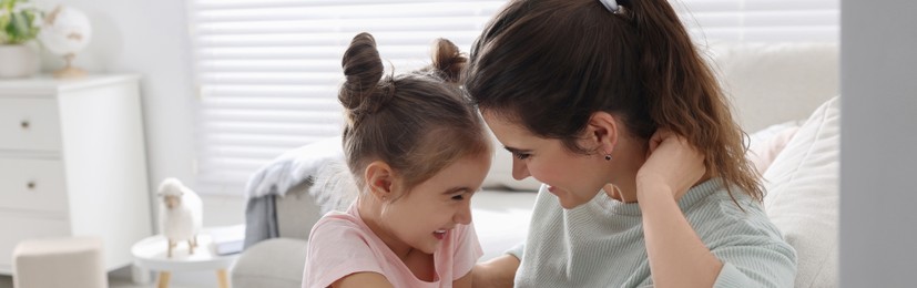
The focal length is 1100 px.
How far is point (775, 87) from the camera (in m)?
2.65
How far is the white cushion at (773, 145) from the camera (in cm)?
206.2
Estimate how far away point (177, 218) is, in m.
3.08
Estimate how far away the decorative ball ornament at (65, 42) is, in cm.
370.7
